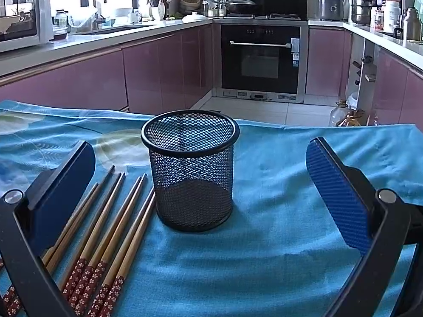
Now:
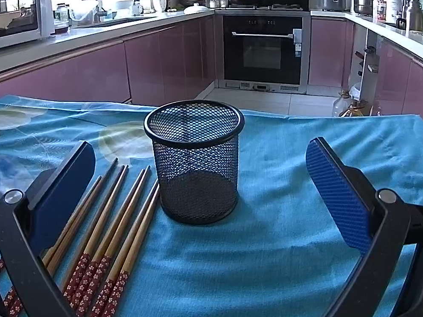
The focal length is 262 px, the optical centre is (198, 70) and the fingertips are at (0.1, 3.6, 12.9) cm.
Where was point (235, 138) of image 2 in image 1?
[230, 147]
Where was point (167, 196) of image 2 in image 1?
[163, 204]
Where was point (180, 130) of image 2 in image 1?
[176, 139]
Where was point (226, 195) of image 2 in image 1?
[221, 203]
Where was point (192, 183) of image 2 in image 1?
[188, 191]
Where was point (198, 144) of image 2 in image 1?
[194, 153]
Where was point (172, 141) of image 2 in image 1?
[168, 150]
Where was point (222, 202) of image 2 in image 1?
[217, 210]
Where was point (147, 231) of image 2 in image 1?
[143, 238]
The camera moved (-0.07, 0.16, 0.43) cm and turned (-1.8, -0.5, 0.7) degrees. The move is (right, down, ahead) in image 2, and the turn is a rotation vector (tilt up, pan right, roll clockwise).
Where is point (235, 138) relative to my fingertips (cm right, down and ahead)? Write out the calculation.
Match in image 1: (230, 147)
Lens distortion: small
Without the rotation = (230, 147) rotated by (1.8, 0.5, -0.7) degrees = (233, 138)
Shift in x = 233 - 235 = -2 px, too small to triangulate
Depth ≈ 21.0 cm
Right of the camera ≈ 3.0 cm
Down from the camera ≈ 5.6 cm
From the fingertips = (right, down, depth) - fingertips = (3.0, 5.6, 21.0) - (0.1, 3.6, 12.9) = (2.9, 2.0, 8.1) cm
Between the fingers? no
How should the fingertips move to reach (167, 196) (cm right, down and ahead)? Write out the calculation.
Match in image 1: (163, 204)
Lens distortion: too large to triangulate
Depth ≈ 22.9 cm
Right of the camera ≈ -3.0 cm
Down from the camera ≈ 12.1 cm
From the fingertips = (right, down, depth) - fingertips = (-3.0, 12.1, 22.9) - (0.1, 3.6, 12.9) = (-3.1, 8.5, 10.0) cm
Between the fingers? no
